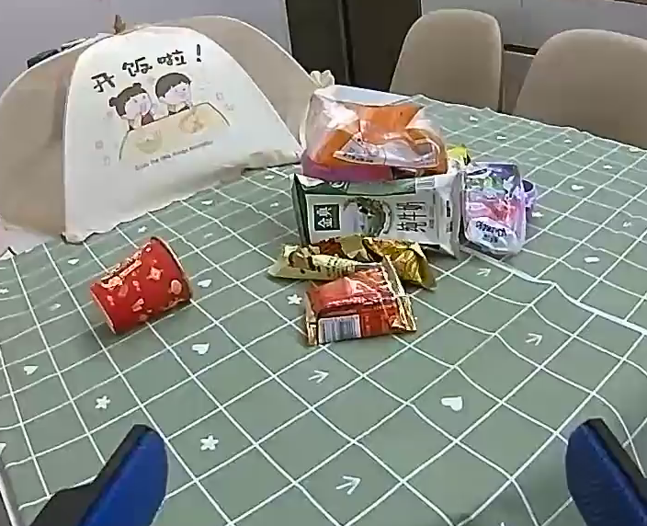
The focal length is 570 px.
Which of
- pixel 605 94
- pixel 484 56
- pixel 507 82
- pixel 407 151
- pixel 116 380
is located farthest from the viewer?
pixel 507 82

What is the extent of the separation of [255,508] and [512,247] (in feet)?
1.15

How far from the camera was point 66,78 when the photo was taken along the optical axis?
87.1 cm

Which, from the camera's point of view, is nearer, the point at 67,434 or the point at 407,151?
the point at 67,434

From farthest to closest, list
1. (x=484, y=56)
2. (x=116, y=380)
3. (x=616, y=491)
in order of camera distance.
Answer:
(x=484, y=56) → (x=116, y=380) → (x=616, y=491)

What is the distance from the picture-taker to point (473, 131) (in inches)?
34.56

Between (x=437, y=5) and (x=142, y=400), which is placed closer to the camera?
(x=142, y=400)

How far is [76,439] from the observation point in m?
0.39

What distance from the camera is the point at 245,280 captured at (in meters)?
0.57

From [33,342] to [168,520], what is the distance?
0.936 ft

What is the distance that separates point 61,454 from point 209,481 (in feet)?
0.41

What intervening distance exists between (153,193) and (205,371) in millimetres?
385

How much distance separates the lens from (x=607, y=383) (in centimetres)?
37.5

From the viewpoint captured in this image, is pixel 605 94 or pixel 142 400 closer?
pixel 142 400

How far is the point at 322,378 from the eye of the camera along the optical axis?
1.405ft

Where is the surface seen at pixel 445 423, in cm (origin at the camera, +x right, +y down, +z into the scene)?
(8.3, 11.0, 37.1)

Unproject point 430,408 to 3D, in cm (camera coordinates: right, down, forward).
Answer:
(7.5, 10.2, 38.3)

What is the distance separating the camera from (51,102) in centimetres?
85.2

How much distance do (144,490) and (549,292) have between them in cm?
44.3

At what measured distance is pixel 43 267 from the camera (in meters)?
0.66

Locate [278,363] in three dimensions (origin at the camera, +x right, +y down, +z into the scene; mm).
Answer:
(-37, 81, 450)

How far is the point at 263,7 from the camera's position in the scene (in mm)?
2344

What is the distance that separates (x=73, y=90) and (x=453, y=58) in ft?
3.61
